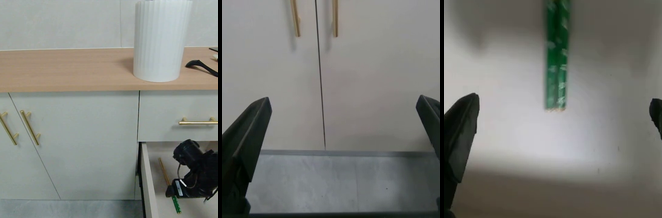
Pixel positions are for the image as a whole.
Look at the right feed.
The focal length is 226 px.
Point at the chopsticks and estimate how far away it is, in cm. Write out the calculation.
Location: (558, 61)
Endpoints: (547, 48), (567, 48)
Size in the image = 567 - 547 = 20 px
Actual size ≈ 1.3 cm
Distance from the camera = focal length * actual size / size in the image = 226 * 1.3 / 20 = 14.7 cm
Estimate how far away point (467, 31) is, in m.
0.141
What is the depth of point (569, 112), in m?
0.167
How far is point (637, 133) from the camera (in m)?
0.172
